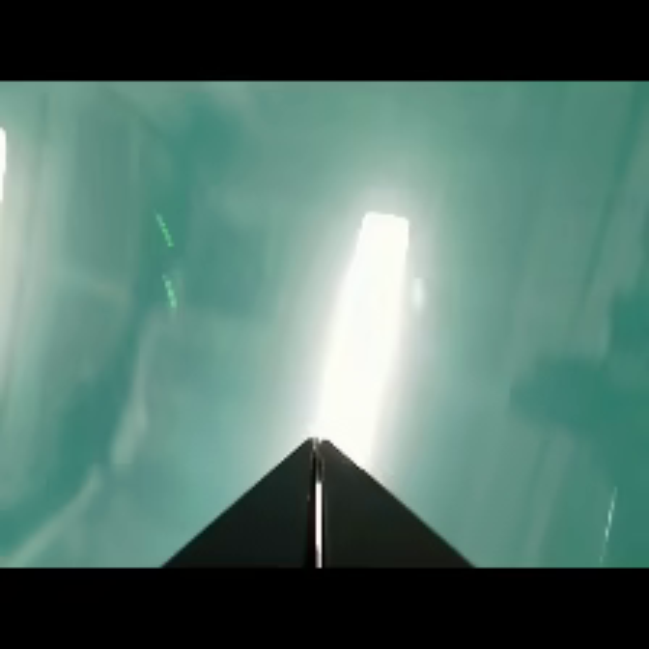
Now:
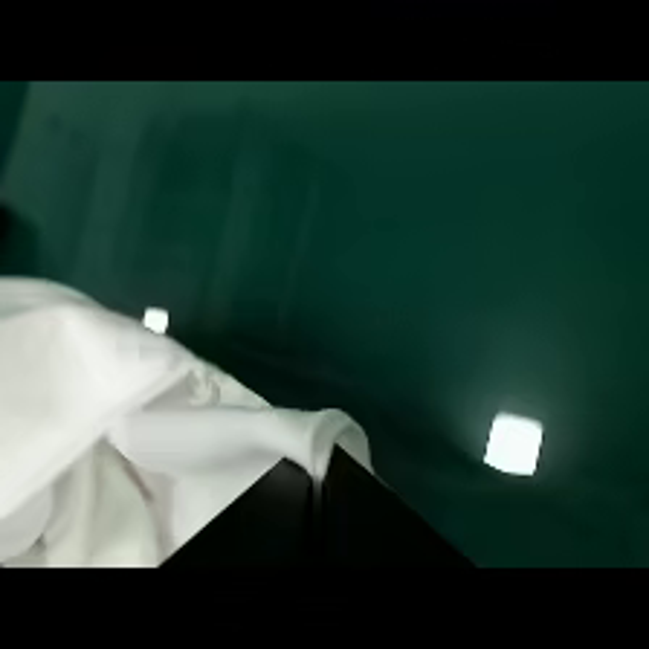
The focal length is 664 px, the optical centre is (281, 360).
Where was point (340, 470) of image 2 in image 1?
on the gripper
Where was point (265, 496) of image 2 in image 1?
on the gripper
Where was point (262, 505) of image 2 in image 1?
on the gripper
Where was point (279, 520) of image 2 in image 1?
on the gripper
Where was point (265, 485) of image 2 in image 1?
on the gripper
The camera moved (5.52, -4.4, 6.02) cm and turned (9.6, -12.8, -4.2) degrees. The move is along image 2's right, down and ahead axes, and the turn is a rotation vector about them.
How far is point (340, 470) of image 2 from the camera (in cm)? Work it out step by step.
In image 1: it moves with the camera, so can't triangulate
Depth by eye ~ 14.6 cm
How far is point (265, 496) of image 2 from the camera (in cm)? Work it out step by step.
In image 1: it moves with the camera, so can't triangulate
Depth by eye ~ 13.2 cm
